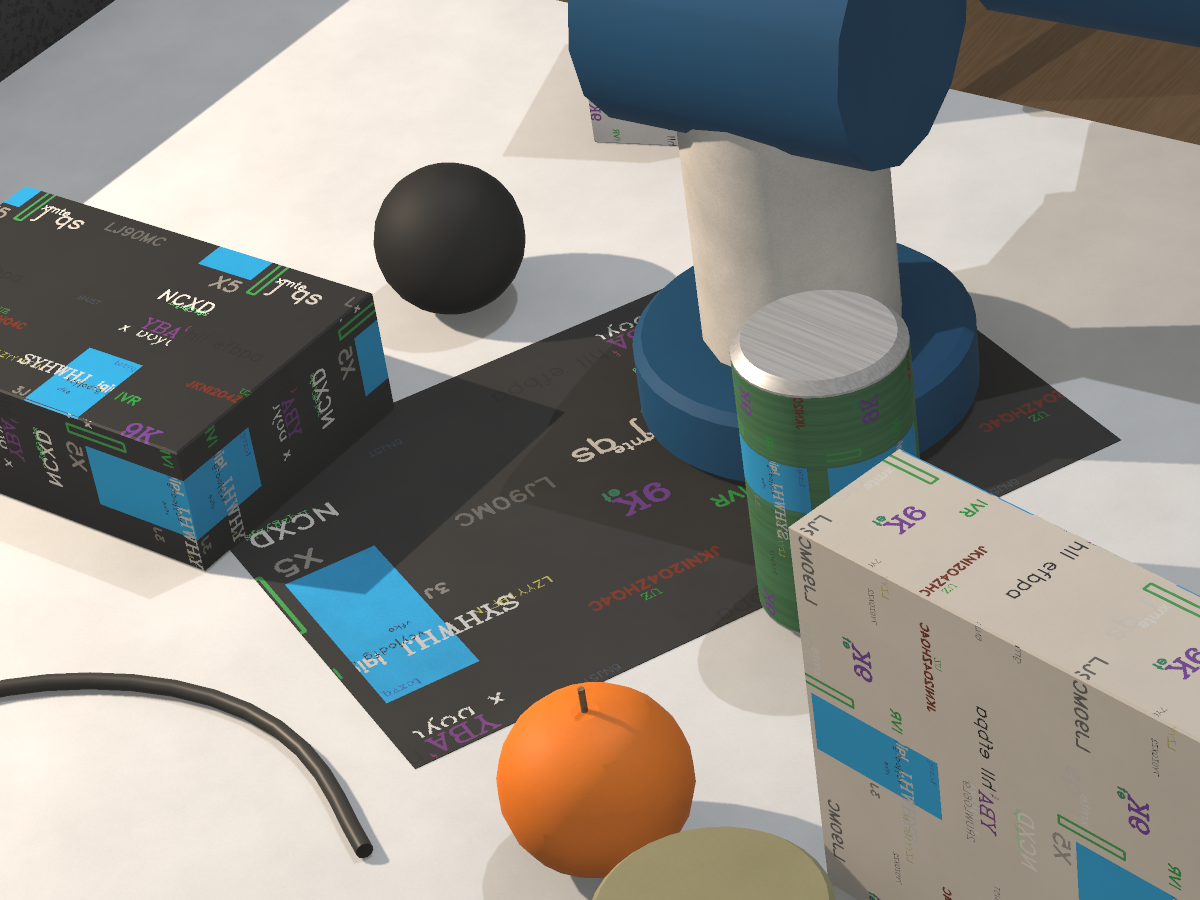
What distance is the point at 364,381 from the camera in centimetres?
142.5

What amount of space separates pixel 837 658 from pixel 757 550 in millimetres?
180

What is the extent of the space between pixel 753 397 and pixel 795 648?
112mm

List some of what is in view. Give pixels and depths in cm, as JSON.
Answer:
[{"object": "ball", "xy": [449, 238], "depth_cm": 145.7}]

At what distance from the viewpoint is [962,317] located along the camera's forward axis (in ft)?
4.560

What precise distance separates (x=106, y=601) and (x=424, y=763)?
0.178m

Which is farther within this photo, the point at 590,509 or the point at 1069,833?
the point at 590,509

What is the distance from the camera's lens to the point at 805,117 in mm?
1267

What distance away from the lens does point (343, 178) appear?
160.7 cm

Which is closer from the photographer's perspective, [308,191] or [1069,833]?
[1069,833]

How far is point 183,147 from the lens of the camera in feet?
5.411

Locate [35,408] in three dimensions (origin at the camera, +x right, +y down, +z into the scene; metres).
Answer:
(-0.230, -0.017, 1.379)

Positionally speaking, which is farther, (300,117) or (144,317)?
(300,117)

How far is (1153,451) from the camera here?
1.360 metres

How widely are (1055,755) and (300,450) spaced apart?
455 millimetres

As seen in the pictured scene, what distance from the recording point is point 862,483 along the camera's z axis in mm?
1104

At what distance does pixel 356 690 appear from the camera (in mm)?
1300

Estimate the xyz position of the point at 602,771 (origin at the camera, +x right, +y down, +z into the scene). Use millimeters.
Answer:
(1, 110, 1160)
